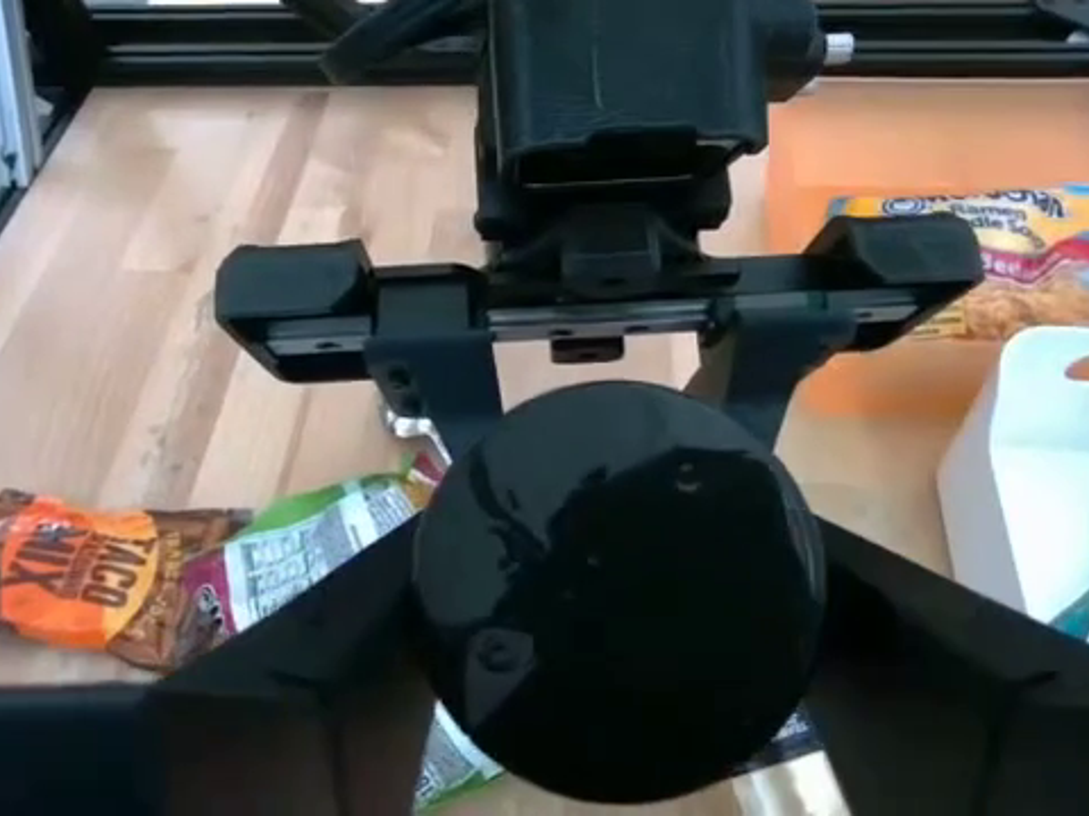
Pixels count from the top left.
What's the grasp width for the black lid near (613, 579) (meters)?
Just about 0.044 meters.
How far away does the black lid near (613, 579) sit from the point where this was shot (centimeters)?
That's 7.7 centimeters.
